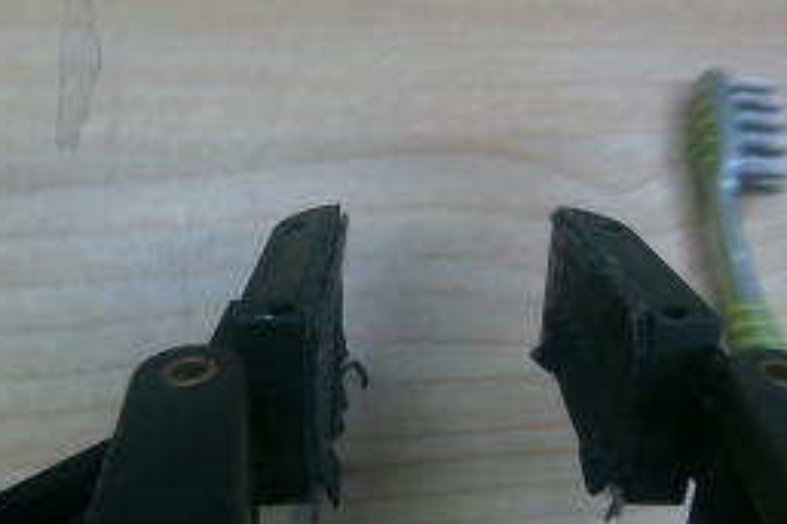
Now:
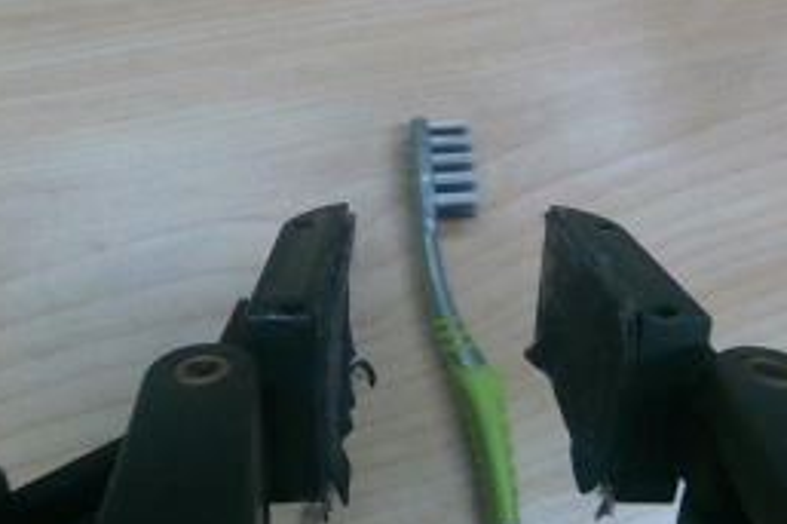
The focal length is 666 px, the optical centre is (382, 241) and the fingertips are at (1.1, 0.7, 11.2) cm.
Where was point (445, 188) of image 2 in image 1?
[752, 152]
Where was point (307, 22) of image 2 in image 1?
out of view
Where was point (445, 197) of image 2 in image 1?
[749, 163]
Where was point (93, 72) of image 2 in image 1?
out of view
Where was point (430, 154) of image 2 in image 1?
[732, 113]
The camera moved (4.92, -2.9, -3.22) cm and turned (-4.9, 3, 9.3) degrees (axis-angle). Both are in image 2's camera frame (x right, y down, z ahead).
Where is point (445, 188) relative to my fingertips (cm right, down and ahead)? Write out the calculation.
Match in image 1: (752, 152)
Lens distortion: small
Corrected for the turn = (752, 152) rotated by (4.9, -3, -9.3) degrees = (691, 41)
Shift in x = 691 - 445 = 246 px
Pixels from centre = 691 - 382 = 309 px
Depth = (focal length × move right - pixels from centre × move ahead) / shift = (666 × 4.92 - 309 × (-3.22)) / 246 = (3276.72 - (-994.98)) / 246 = 4271.7 / 246 = 17.4 cm
Right of the camera = (x - centre x) × depth / focal length = (445 - 382) × 17.4 / 666 = 1.6 cm
Down from the camera = (y - centre y) × depth / focal length = (188 - 241) × 17.4 / 666 = -1.4 cm
Offset = (right, down, depth) - fingertips = (1.6, -1.4, 17.4) - (1.1, 0.7, 11.2) = (0.5, -2.1, 6.2) cm
If I closed now, would that point be between the fingertips? no
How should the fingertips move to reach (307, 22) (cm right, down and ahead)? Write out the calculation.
Match in image 1: out of view, so can't triangulate
Depth by eye ≈ 19.9 cm
Right of the camera = (x - centre x) × depth / focal length = (307 - 382) × 19.9 / 666 = -2.2 cm
Down from the camera = (y - centre y) × depth / focal length = (22 - 241) × 19.9 / 666 = -6.5 cm
Offset = (right, down, depth) - fingertips = (-2.2, -6.5, 19.9) - (1.1, 0.7, 11.2) = (-3.3, -7.2, 8.7) cm
If I closed now, would that point be between the fingertips? no
